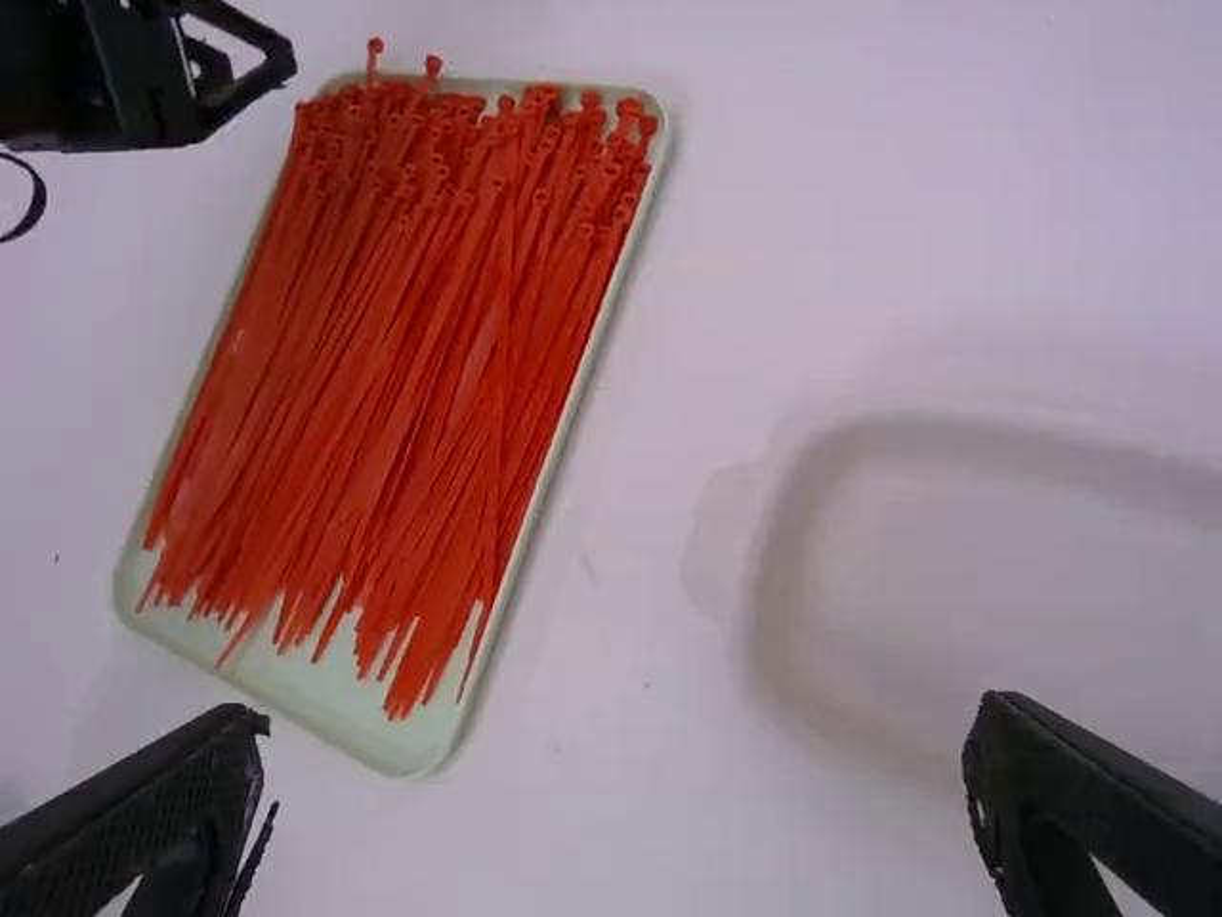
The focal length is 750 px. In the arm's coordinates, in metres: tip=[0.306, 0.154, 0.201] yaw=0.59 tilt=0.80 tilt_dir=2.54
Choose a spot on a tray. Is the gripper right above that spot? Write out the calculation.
Tray: pixel (415, 751)
Going straight down, the gripper lands at: (825, 696)
Gap right in the image ≈ -0.197 m
Gap up in the image ≈ -0.027 m
Image right, in the arm's axes = (cos(yaw), sin(yaw)) = (cos(0.59), sin(0.59)) = (0.831, 0.556)
Image up, in the arm's axes = (-sin(yaw), cos(yaw)) = (-0.556, 0.831)
Move = gap right × image right + gap up × image up = -0.197 × (0.831, 0.556) + (-0.027) × (-0.556, 0.831) = (-0.149, -0.132) m
Target = tip + move = (0.306, 0.154) + (-0.149, -0.132) = (0.157, 0.022) m
Distance to move = √((-0.149)² + (-0.132)²) = 0.199 m
Lined up (within 0.02 m)? 0.199 ≥ 0.02, so no
